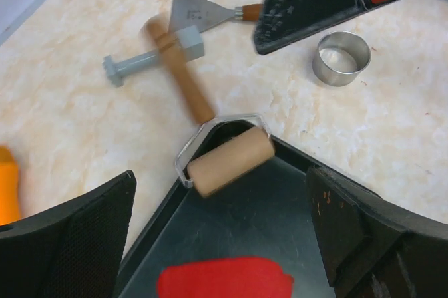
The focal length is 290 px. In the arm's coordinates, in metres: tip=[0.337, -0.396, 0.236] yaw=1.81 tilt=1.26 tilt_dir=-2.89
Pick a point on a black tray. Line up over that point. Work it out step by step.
Black tray: pixel (250, 221)
Where the gripper would land: (230, 221)
Gap right in the image ~ 0.025 m
Gap up in the image ~ -0.001 m
Image right, in the arm's axes = (cos(yaw), sin(yaw)) = (cos(1.81), sin(1.81)) = (-0.237, 0.972)
Image up, in the arm's axes = (-sin(yaw), cos(yaw)) = (-0.972, -0.237)
Move = gap right * image right + gap up * image up = 0.025 * (-0.237, 0.972) + (-0.001) * (-0.972, -0.237) = (-0.005, 0.025) m
New position = tip + move = (0.337, -0.396) + (-0.005, 0.025) = (0.332, -0.371) m
Length of the move = sqrt((-0.005)**2 + 0.025**2) = 0.025 m
Lined up to begin with (within 0.02 m)? 0.025 >= 0.02, so no
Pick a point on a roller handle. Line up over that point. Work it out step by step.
Roller handle: pixel (172, 54)
Where the gripper would land: (230, 221)
Gap right in the image ~ -0.054 m
Gap up in the image ~ 0.144 m
Image right, in the arm's axes = (cos(yaw), sin(yaw)) = (cos(1.81), sin(1.81)) = (-0.237, 0.972)
Image up, in the arm's axes = (-sin(yaw), cos(yaw)) = (-0.972, -0.237)
Move = gap right * image right + gap up * image up = -0.054 * (-0.237, 0.972) + 0.144 * (-0.972, -0.237) = (-0.127, -0.087) m
New position = tip + move = (0.337, -0.396) + (-0.127, -0.087) = (0.210, -0.483) m
Length of the move = sqrt((-0.127)**2 + (-0.087)**2) = 0.154 m
Lined up to begin with (within 0.02 m)? 0.154 >= 0.02, so no
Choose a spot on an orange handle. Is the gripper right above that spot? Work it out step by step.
Orange handle: pixel (252, 8)
Where the gripper would land: (230, 221)
Gap right in the image ~ 0.035 m
Gap up in the image ~ 0.300 m
Image right, in the arm's axes = (cos(yaw), sin(yaw)) = (cos(1.81), sin(1.81)) = (-0.237, 0.972)
Image up, in the arm's axes = (-sin(yaw), cos(yaw)) = (-0.972, -0.237)
Move = gap right * image right + gap up * image up = 0.035 * (-0.237, 0.972) + 0.300 * (-0.972, -0.237) = (-0.300, -0.037) m
New position = tip + move = (0.337, -0.396) + (-0.300, -0.037) = (0.037, -0.433) m
Length of the move = sqrt((-0.300)**2 + (-0.037)**2) = 0.302 m
Lined up (within 0.02 m)? 0.302 >= 0.02, so no
